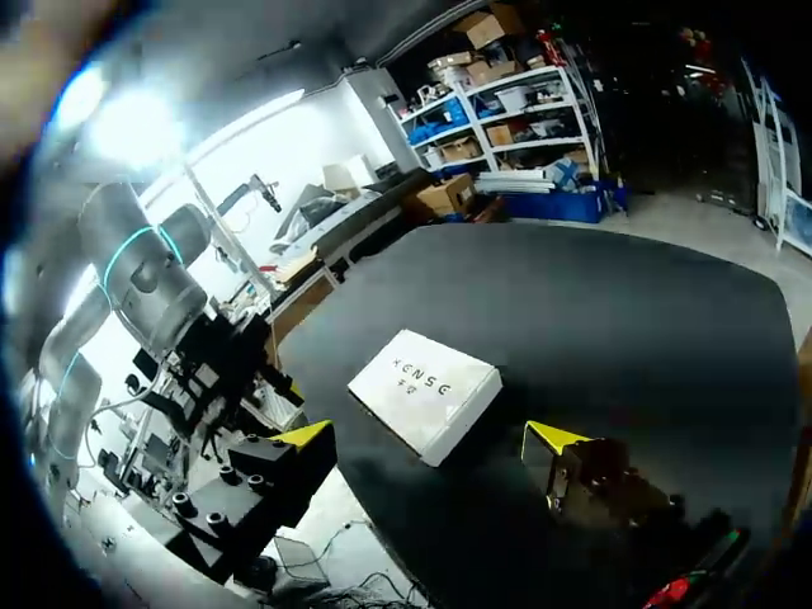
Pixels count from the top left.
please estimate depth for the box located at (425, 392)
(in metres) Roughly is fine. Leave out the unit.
0.35

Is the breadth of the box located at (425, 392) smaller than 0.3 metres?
Yes

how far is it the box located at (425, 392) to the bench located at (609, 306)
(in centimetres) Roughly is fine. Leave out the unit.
32

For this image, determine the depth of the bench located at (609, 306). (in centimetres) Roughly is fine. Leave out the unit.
36

